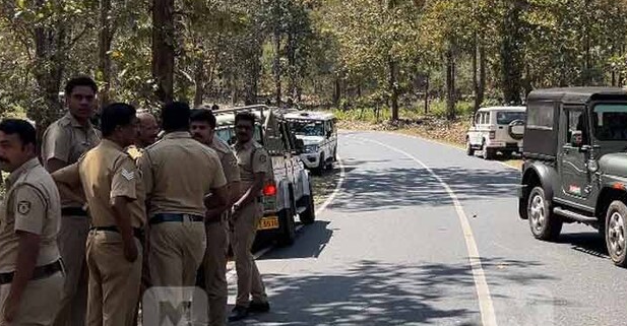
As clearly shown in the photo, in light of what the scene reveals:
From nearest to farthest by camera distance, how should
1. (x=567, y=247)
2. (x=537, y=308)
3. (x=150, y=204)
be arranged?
(x=150, y=204)
(x=537, y=308)
(x=567, y=247)

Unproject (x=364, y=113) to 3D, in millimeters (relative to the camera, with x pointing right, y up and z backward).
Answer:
(4441, 4345, -72259)

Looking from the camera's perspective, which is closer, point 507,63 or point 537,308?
point 537,308

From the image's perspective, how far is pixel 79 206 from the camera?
599 centimetres

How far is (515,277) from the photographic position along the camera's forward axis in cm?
935

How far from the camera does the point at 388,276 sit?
972 cm

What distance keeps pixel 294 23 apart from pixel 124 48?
2196 inches

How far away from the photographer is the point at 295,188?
12.9m

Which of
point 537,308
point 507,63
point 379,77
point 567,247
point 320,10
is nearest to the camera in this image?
point 537,308

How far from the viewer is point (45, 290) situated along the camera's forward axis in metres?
4.70

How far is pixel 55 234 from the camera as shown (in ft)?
15.5

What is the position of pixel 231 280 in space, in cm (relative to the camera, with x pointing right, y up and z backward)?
(-95, -137, -979)

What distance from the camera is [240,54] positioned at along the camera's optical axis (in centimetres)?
6065

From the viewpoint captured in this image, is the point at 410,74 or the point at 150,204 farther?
the point at 410,74

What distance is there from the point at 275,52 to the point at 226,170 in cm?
6092

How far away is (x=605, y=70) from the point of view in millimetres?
49430

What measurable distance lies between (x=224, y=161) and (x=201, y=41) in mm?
23477

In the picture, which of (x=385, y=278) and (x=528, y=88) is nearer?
(x=385, y=278)

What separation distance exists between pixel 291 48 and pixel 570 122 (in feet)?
196

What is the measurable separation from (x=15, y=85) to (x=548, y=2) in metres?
25.0

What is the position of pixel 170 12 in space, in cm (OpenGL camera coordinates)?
(-206, 216, -1198)

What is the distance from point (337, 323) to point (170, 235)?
2.28 meters

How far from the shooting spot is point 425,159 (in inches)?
1217
